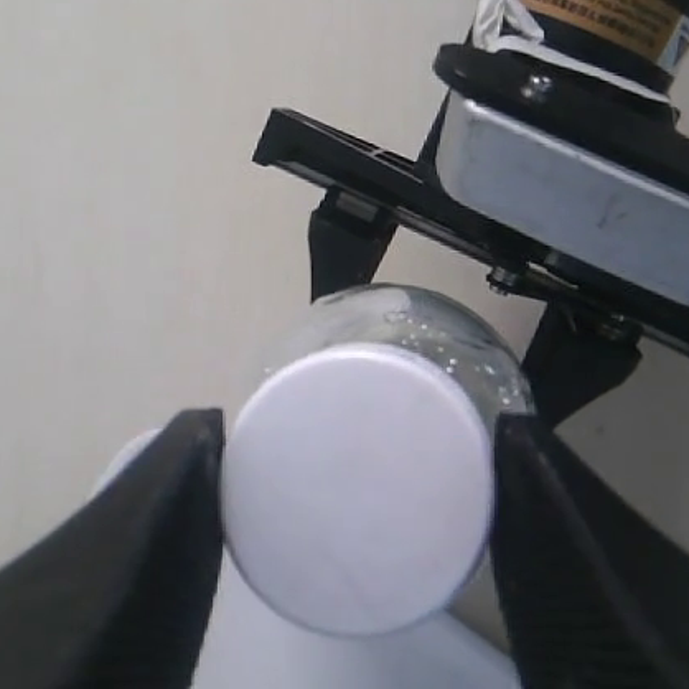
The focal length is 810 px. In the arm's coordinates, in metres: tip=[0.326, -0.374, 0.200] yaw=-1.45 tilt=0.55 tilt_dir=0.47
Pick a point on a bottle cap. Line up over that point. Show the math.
Bottle cap: pixel (363, 492)
Going straight down, the gripper lands at: (369, 473)
Gap right in the picture ≈ 0.002 m
Gap up in the picture ≈ -0.001 m
Picture right, in the arm's axes = (cos(yaw), sin(yaw)) = (cos(-1.45), sin(-1.45)) = (0.121, -0.993)
Picture up, in the arm's axes = (-sin(yaw), cos(yaw)) = (0.993, 0.121)
Move = gap right × picture right + gap up × picture up = 0.002 × (0.121, -0.993) + (-0.001) × (0.993, 0.121) = (-0.001, -0.002) m
Target = tip + move = (0.326, -0.374) + (-0.001, -0.002) = (0.325, -0.376) m
Distance to move = √((-0.001)² + (-0.002)²) = 0.002 m
Already lined up (within 0.02 m)? 0.002 < 0.02, so yes
